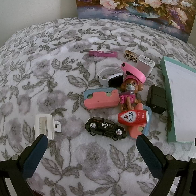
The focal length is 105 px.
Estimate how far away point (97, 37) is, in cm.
30.3
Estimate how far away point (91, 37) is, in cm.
31.2
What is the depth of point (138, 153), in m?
0.175
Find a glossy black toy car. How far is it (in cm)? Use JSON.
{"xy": [105, 128], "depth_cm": 17.0}
